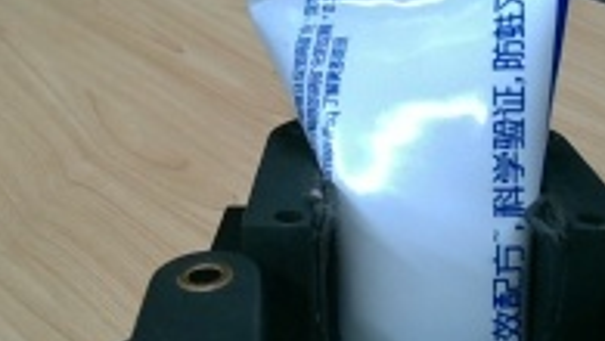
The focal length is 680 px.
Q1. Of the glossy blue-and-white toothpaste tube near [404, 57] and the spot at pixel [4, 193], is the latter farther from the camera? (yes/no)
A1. Yes

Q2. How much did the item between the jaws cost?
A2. I can't tell its price from the photo.

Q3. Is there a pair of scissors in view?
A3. No, there are no scissors in view.

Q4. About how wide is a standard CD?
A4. A standard CD is about 12 centimetres across.

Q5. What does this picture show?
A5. A shiny white tube with blue Chinese lettering is held between the black jaws of a gripper, above a light wood-grain surface.

